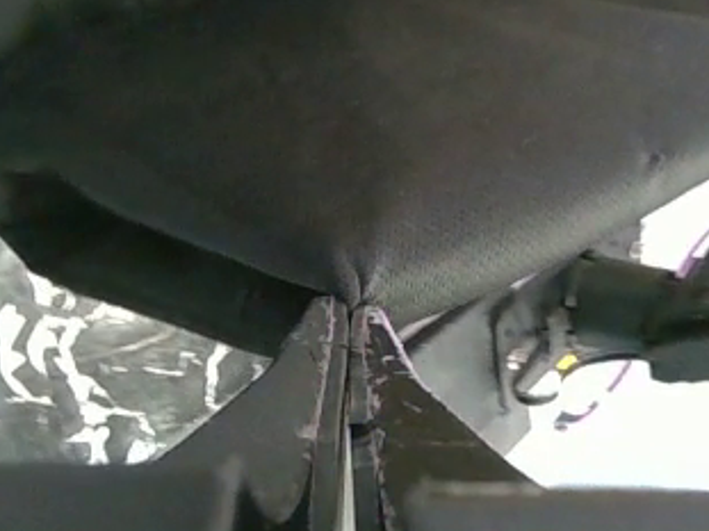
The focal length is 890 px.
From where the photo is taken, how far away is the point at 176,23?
0.891 ft

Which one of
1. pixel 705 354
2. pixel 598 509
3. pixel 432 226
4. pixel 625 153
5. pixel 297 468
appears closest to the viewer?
pixel 598 509

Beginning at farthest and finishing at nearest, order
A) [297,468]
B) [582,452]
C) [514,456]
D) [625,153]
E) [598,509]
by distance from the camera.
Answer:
[582,452]
[514,456]
[625,153]
[297,468]
[598,509]

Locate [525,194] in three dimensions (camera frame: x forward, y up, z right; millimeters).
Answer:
(175, 14, 34)

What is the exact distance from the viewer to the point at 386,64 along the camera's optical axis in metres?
0.21

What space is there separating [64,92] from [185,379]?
0.16 meters

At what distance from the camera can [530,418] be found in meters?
0.60

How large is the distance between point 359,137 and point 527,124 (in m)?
0.04

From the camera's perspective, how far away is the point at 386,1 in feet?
0.83

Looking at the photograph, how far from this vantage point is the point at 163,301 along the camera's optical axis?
20.2cm

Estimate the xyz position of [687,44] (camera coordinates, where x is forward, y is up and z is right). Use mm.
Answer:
(242, 61, 92)

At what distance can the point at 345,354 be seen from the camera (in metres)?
0.12

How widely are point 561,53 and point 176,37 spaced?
0.11m

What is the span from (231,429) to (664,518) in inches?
2.41

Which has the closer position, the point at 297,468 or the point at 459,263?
the point at 297,468

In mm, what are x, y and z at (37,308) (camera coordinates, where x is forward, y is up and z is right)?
(314, -15, -111)

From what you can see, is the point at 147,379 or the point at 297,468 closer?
the point at 297,468

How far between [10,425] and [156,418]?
64mm

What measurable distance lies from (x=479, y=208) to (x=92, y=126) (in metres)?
0.10

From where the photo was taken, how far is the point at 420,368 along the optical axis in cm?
49.5

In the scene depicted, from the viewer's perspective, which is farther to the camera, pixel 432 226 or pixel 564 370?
pixel 564 370

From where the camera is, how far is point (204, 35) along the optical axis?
0.823 feet

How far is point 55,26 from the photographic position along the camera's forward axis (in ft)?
0.97
